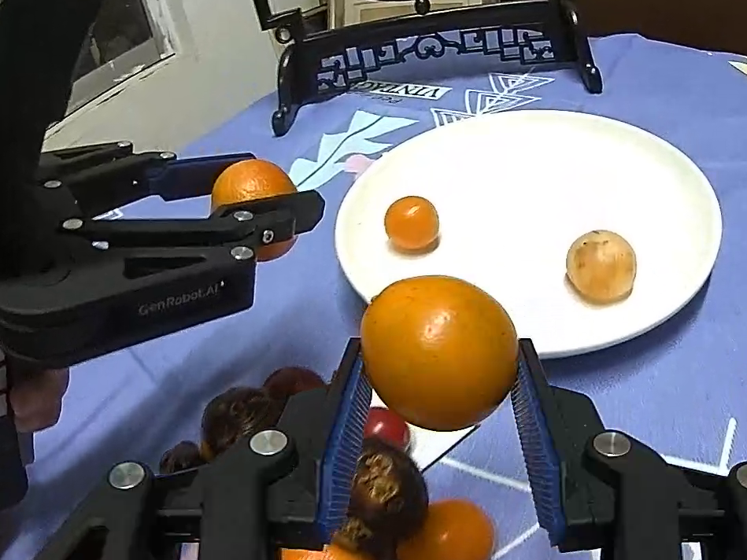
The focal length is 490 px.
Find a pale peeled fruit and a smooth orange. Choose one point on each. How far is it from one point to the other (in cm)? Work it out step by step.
Pale peeled fruit: pixel (598, 259), depth ≈ 25.8 cm
Smooth orange: pixel (437, 338), depth ≈ 10.0 cm
Difference across the image ≈ 8.7 cm
Depth difference = 25.8 - 10.0 = 15.8 cm
Total distance = √(difference across the image² + depth difference²) = √(8.7² + 15.8²) = 18.0 cm
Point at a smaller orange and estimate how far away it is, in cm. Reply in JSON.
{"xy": [454, 540], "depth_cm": 15.8}
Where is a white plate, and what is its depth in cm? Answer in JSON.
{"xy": [515, 186], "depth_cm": 37.7}
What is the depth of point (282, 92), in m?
0.559
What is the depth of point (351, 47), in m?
0.569
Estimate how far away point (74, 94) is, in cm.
104.7
